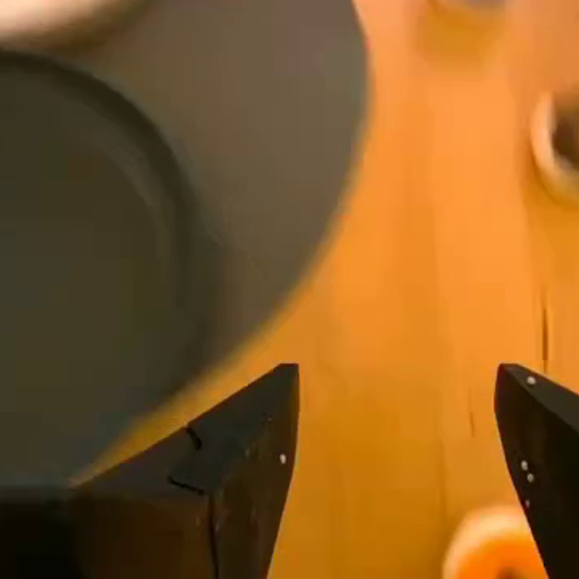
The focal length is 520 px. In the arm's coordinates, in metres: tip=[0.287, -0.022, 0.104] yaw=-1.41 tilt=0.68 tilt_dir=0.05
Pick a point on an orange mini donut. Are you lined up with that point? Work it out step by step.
Orange mini donut: at (496, 546)
Going straight down, the gripper lands at: (357, 427)
Error right in the picture ≈ 0.054 m
Error up in the picture ≈ -0.044 m
Picture right, in the arm's axes = (cos(yaw), sin(yaw)) = (cos(-1.41), sin(-1.41)) = (0.160, -0.987)
Picture up, in the arm's axes = (-sin(yaw), cos(yaw)) = (0.987, 0.160)
Move = error right × picture right + error up × picture up = 0.054 × (0.160, -0.987) + (-0.044) × (0.987, 0.160) = (-0.035, -0.060) m
Target = tip + move = (0.287, -0.022) + (-0.035, -0.060) = (0.252, -0.082) m
Length of the move = √((-0.035)² + (-0.060)²) = 0.069 m
Lined up (within 0.02 m)? 0.069 ≥ 0.02, so no
